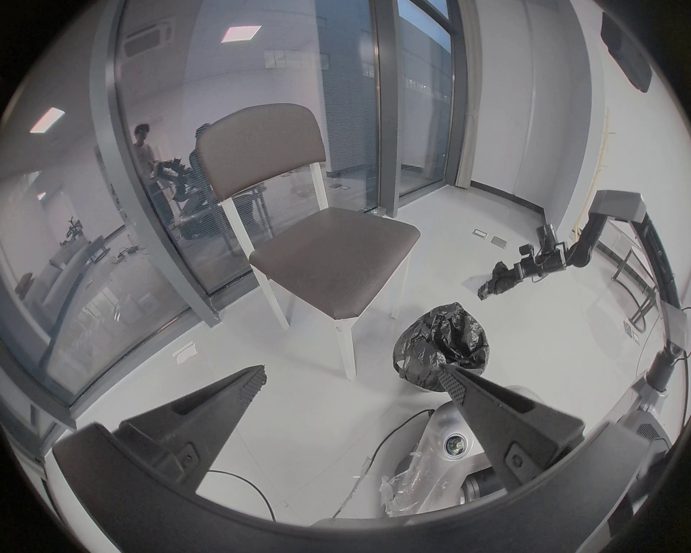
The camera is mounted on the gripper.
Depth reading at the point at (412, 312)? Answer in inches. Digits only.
32.6
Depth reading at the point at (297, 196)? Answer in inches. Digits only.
39.4
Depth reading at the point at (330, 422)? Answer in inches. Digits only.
20.8
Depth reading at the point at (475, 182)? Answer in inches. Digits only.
82.4
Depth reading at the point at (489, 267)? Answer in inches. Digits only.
39.7
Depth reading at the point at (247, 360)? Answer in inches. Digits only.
27.4
